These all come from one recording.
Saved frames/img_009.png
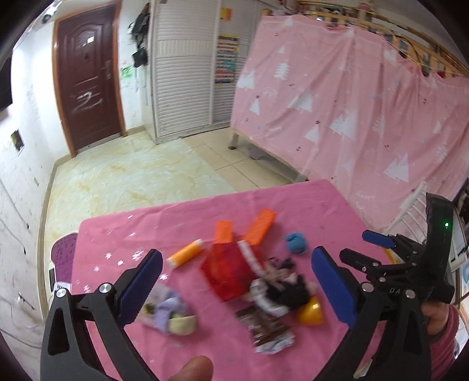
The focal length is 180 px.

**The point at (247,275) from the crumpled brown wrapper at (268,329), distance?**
7.4 centimeters

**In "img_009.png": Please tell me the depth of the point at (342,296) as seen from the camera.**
6.5 centimeters

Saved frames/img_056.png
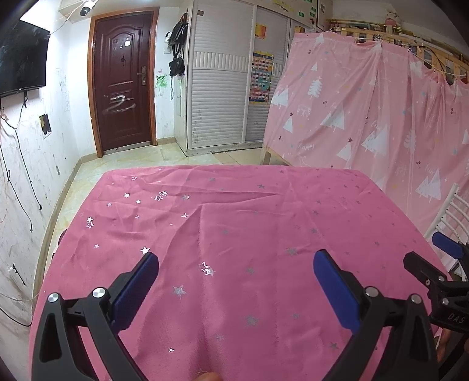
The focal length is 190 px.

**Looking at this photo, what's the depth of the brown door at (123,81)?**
182.2 centimeters

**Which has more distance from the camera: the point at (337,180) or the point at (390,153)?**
the point at (390,153)

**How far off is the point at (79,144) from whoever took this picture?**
184.6 centimeters

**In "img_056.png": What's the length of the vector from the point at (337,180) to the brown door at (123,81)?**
262.2 centimeters

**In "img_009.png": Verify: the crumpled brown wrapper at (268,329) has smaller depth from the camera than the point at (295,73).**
yes

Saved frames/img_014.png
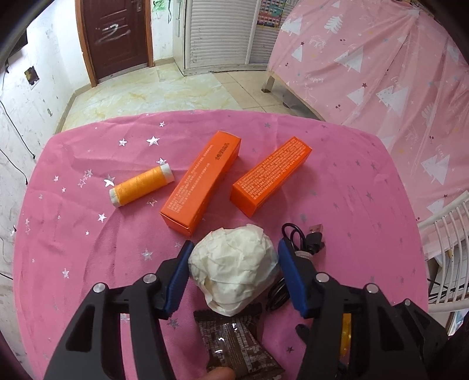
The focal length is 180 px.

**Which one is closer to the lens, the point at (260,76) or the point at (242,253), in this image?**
the point at (242,253)

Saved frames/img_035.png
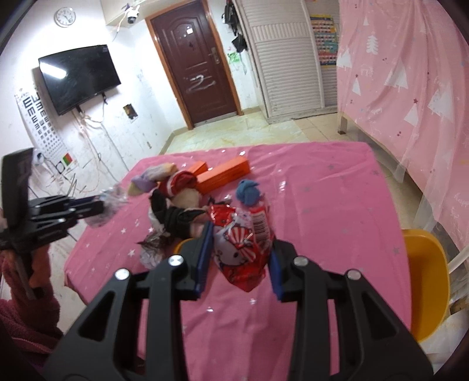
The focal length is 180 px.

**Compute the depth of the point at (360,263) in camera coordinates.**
14.3 centimeters

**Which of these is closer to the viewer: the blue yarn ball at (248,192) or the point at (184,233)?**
the point at (184,233)

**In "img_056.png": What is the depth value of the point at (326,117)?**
127.8 centimeters

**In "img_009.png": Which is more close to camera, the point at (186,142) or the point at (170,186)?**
the point at (170,186)

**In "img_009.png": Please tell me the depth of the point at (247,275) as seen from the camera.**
19.1 centimeters

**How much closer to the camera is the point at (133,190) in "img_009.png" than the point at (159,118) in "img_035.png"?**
103.6 centimeters

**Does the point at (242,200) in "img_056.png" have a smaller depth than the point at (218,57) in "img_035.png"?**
yes

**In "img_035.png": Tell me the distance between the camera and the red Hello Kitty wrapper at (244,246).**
10.4 centimeters

